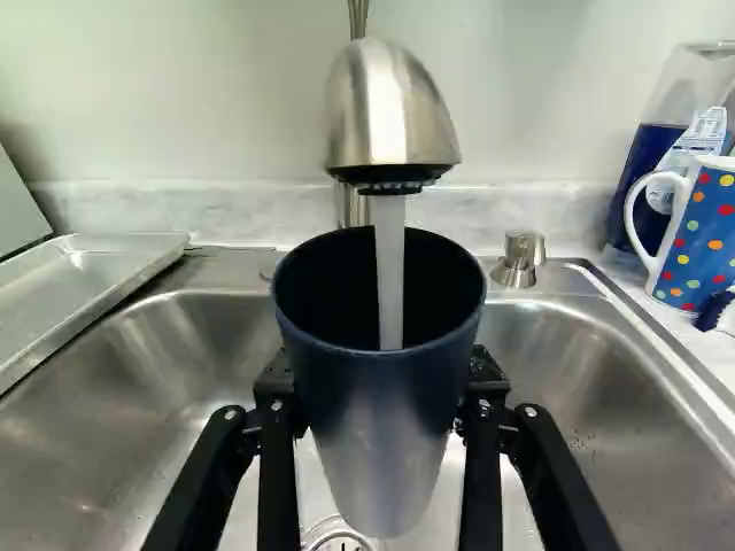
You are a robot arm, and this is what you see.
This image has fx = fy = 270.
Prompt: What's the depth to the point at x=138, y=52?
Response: 33 cm

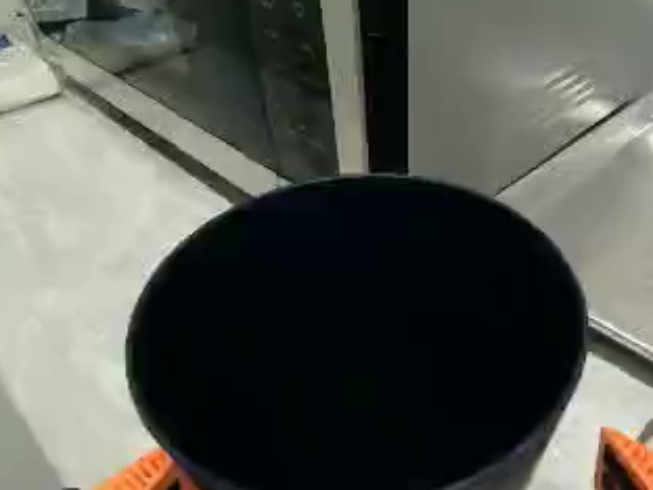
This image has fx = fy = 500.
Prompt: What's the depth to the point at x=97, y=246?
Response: 43 cm

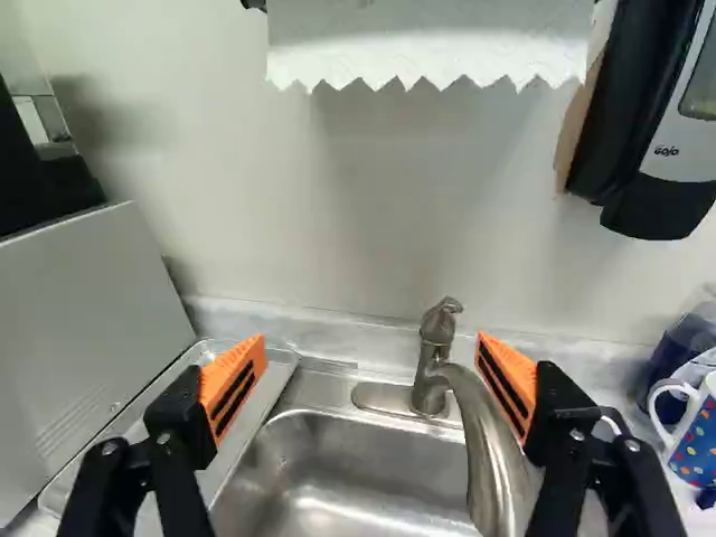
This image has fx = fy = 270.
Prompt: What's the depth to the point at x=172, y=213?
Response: 49 cm

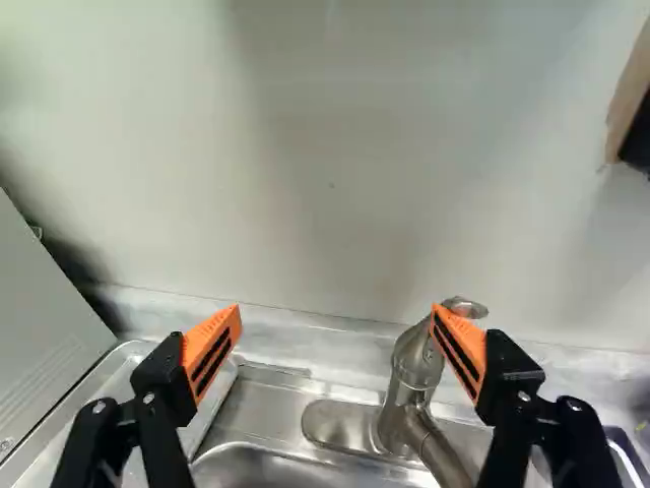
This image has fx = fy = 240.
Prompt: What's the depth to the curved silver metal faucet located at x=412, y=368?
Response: 22 cm

